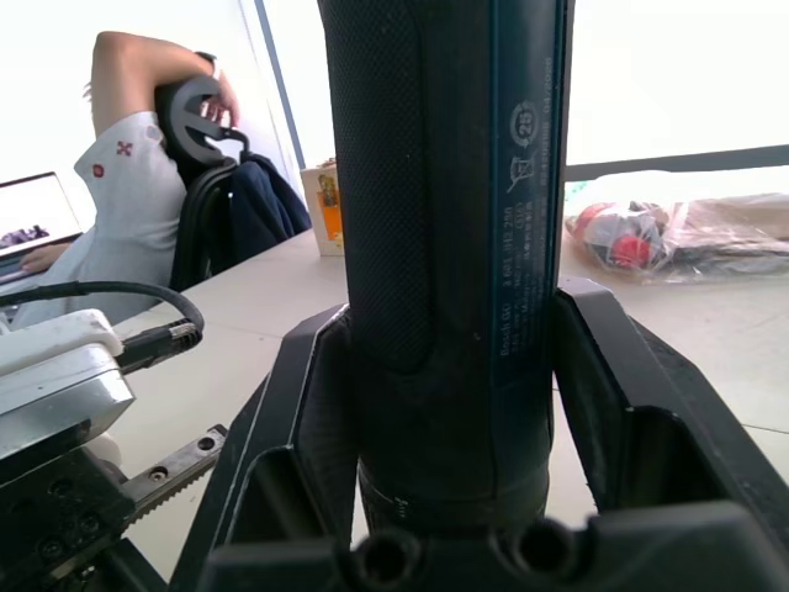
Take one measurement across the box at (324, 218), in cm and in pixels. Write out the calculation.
Real size ≈ 12.3 cm
Endpoints: (318, 167), (329, 254)
Apparent size = √((329 - 318)² + (254 - 167)²) = 88 px
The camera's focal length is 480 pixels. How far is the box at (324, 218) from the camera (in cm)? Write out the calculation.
Depth = focal length · real size / apparent size = 480 · 12.3 / 88 = 67.1 cm
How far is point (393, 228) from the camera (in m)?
0.070
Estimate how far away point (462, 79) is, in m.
0.062
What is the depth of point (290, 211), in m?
1.048
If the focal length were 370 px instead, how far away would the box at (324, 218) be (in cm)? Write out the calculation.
Depth = focal length · real size / apparent size = 370 · 12.3 / 88 = 51.7 cm
